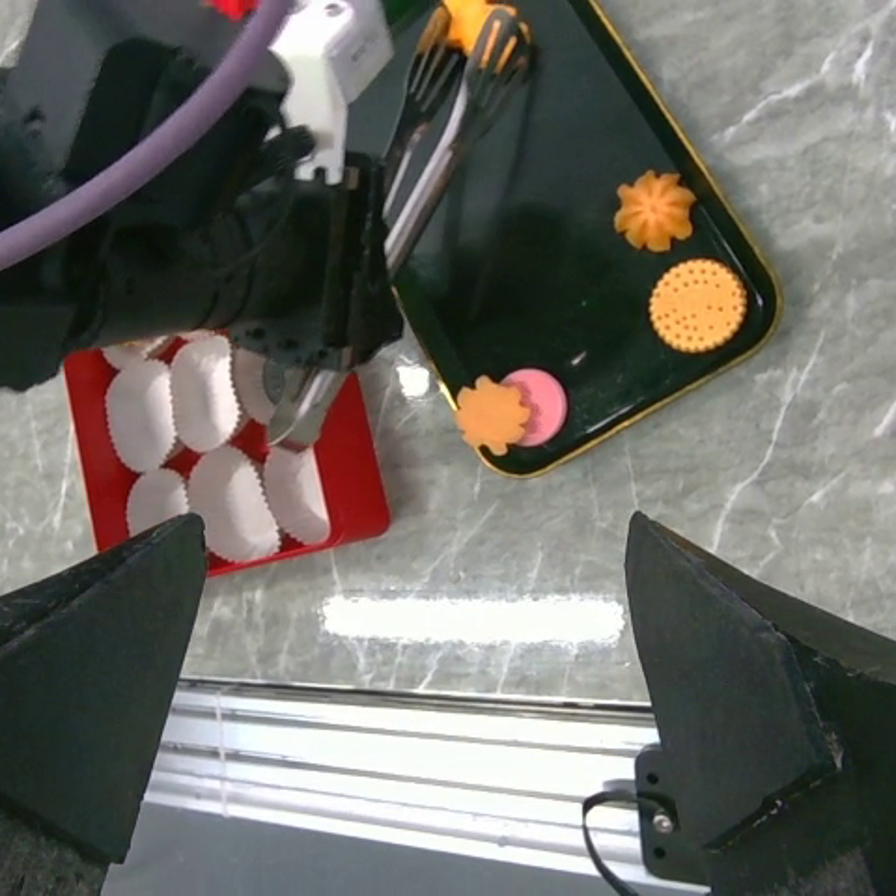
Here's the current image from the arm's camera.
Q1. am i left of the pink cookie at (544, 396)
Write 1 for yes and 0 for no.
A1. 1

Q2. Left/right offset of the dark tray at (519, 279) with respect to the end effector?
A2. 5.3 centimetres to the right

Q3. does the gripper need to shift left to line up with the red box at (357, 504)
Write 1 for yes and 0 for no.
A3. 1

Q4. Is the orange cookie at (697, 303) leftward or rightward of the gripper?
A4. right

